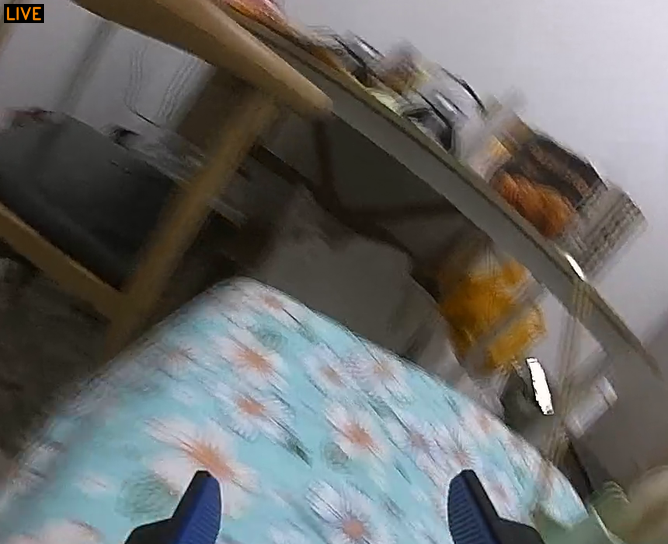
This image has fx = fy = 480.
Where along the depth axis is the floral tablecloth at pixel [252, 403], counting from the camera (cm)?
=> 31.1 cm
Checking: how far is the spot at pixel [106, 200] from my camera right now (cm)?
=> 60.7 cm
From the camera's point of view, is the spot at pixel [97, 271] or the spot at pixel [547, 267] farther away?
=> the spot at pixel [547, 267]
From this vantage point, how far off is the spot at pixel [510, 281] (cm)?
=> 177.6 cm
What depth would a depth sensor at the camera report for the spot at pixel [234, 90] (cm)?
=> 140.4 cm
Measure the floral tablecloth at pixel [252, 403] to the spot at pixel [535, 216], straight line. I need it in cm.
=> 75.1 cm
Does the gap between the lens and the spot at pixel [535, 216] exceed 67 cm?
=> yes
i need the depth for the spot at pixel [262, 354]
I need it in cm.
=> 37.4 cm
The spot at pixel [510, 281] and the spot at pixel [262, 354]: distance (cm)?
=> 158.9 cm
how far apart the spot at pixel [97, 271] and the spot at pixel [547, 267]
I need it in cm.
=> 63.6 cm
